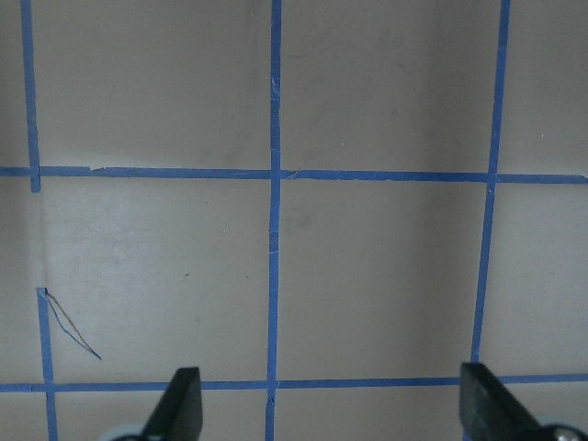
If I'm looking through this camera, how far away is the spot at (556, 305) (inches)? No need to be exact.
About 20 in.
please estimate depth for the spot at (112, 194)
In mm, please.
Roughly 443 mm.
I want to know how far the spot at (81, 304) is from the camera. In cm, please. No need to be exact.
Its depth is about 46 cm.
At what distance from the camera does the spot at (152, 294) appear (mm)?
Roughly 462 mm from the viewpoint.
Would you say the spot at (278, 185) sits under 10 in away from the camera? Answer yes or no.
no
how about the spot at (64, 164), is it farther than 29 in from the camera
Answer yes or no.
no
